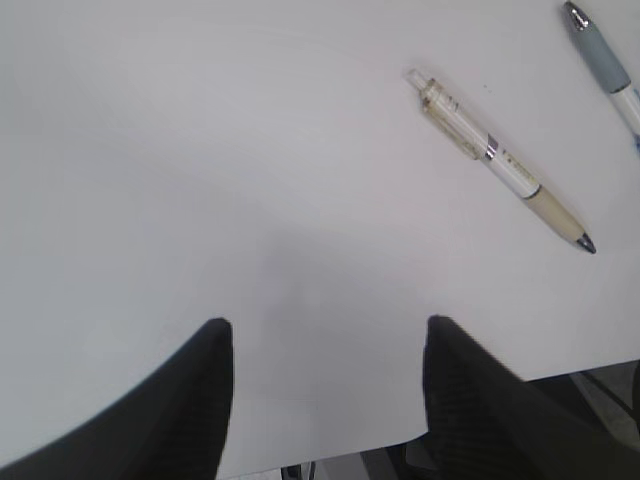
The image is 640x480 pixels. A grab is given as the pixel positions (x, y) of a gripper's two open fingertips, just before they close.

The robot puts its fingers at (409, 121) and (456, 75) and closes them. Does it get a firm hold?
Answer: No

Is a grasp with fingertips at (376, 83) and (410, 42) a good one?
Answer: No

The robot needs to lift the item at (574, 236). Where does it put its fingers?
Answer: [[489, 196], [530, 149]]

